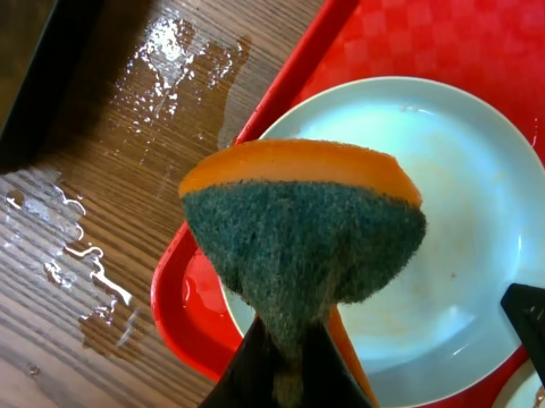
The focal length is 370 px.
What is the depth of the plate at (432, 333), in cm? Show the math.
Actual size ~ 17.9 cm
Edge pixels: (371, 80), (496, 366)
Size in the image = sqrt((496 - 371)**2 + (366 - 80)**2) = 312 px
Depth = focal length * actual size / size in the image = 370 * 17.9 / 312 = 21.2 cm
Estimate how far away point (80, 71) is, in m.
0.21
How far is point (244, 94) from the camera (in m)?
0.21
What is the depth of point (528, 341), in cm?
18.1
